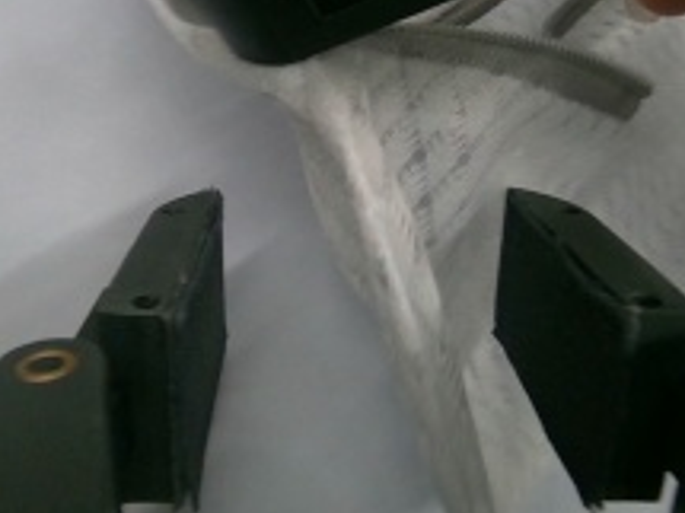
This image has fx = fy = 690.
Relative to the camera, the surface at (208, 320) sits at a depth of 8.1 cm.
Of the pair the surface at (205, 332) and the surface at (103, 100), the one farther out is the surface at (103, 100).
Comparing the surface at (281, 419) with the surface at (613, 30), the nearer to the camera is the surface at (281, 419).
